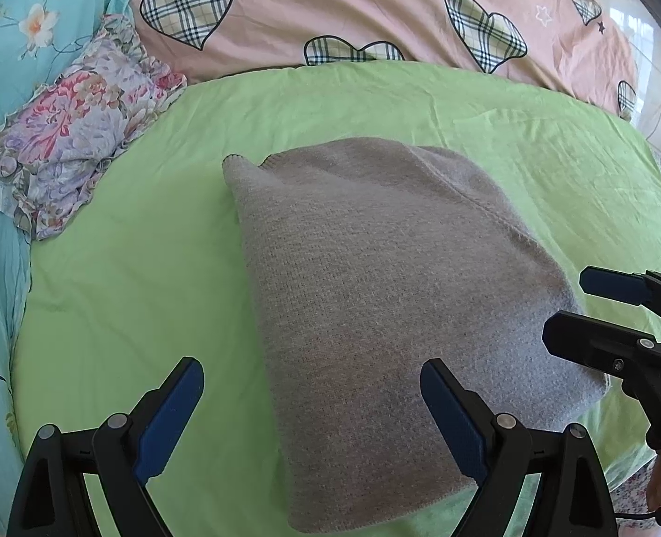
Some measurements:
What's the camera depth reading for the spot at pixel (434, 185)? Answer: 214 mm
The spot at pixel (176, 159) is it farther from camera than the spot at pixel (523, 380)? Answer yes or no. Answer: Yes
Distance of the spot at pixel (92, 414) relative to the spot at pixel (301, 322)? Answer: 194 mm
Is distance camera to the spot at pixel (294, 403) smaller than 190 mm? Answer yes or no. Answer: Yes
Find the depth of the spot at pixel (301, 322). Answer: 137 mm
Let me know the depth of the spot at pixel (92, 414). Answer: 148 mm
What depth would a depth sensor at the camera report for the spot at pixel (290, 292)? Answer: 145 mm
